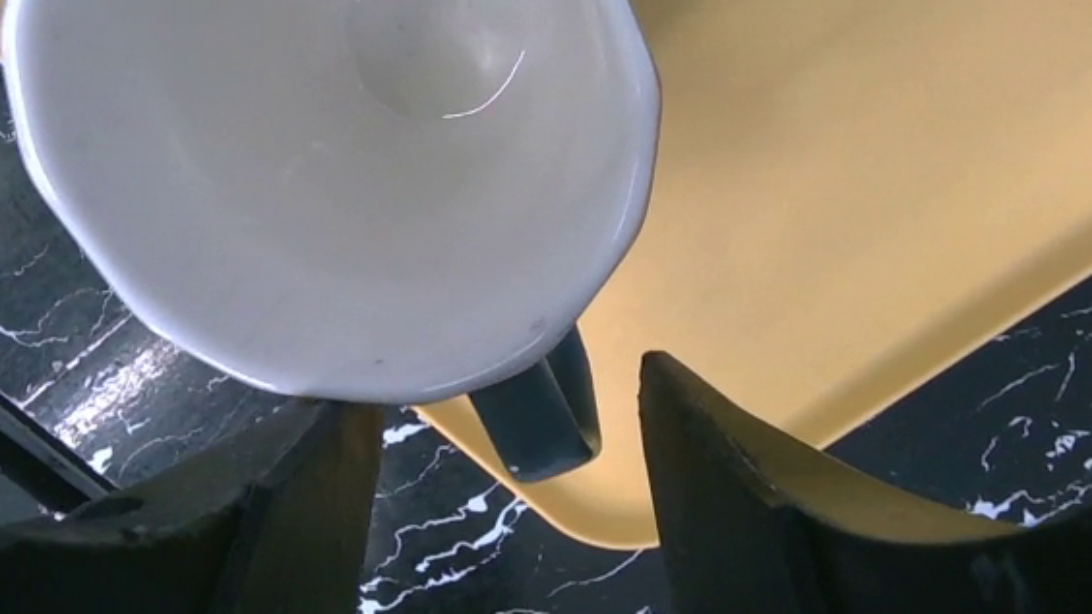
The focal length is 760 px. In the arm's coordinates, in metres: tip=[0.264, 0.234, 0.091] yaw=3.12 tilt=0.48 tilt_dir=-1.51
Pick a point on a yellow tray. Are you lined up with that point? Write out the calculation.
Yellow tray: pixel (895, 167)
Going straight down, the gripper lands at: (509, 362)
Offset right in the picture ≈ 0.103 m
Offset up in the picture ≈ 0.020 m
Picture right, in the arm's axes = (cos(yaw), sin(yaw)) = (cos(3.12), sin(3.12)) = (-1.000, 0.022)
Picture up, in the arm's axes = (-sin(yaw), cos(yaw)) = (-0.022, -1.000)
Move = offset right * picture right + offset up * picture up = 0.103 * (-1.000, 0.022) + 0.020 * (-0.022, -1.000) = (-0.103, -0.018) m
New position = tip + move = (0.264, 0.234) + (-0.103, -0.018) = (0.161, 0.216) m
Distance to move = sqrt((-0.103)^2 + (-0.018)^2) = 0.105 m
Lined up (within 0.02 m)? 0.105 >= 0.02, so no
